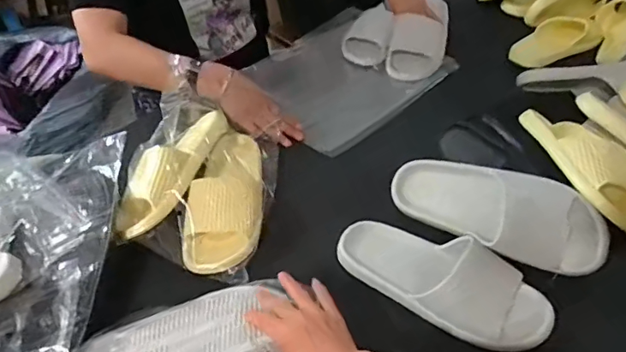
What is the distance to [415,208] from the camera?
2.422 ft

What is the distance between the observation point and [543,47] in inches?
44.67

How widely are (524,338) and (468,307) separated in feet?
0.251

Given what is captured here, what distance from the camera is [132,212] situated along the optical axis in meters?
0.696

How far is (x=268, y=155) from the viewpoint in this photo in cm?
85.1

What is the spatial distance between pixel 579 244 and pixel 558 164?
12.4 centimetres

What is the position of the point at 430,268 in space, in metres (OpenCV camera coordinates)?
(0.157, 0.124, 0.670)

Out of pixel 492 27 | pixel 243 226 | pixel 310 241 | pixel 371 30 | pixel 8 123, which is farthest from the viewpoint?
pixel 8 123

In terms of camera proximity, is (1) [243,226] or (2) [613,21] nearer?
(1) [243,226]

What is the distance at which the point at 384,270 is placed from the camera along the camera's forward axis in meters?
0.684

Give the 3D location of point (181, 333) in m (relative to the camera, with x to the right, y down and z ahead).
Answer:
(-0.150, 0.179, 0.573)

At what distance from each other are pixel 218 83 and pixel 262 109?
8.9cm

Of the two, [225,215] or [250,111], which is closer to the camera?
[225,215]

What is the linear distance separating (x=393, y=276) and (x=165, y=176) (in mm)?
346

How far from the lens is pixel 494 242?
65.4 cm

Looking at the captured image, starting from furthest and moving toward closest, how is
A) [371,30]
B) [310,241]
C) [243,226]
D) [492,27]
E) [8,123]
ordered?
[8,123] → [492,27] → [371,30] → [310,241] → [243,226]

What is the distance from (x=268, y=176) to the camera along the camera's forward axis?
0.822 metres

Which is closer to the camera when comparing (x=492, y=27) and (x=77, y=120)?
(x=492, y=27)

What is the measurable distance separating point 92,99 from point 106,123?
11.2 centimetres

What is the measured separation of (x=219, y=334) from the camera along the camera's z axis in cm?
56.2

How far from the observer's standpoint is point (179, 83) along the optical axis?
0.743 metres

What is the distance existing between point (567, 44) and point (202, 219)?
862 mm

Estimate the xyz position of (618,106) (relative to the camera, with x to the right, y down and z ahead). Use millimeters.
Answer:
(534, -121, 864)
